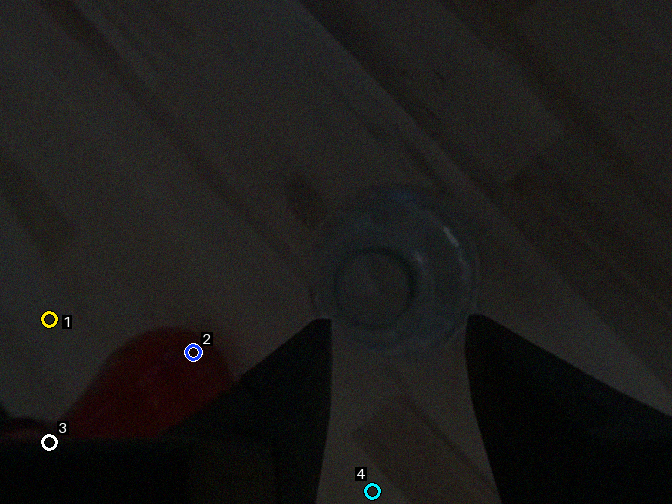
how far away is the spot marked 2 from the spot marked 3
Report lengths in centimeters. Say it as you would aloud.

Twenty-two centimetres

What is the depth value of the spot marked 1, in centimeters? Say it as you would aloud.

Thirty centimetres

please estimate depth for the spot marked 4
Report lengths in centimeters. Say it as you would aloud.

Twenty-five centimetres

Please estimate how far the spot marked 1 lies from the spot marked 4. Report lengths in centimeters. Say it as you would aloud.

Twenty-two centimetres

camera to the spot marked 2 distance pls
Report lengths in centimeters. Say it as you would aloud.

Twenty-five centimetres

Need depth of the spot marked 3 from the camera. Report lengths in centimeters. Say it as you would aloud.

Four centimetres

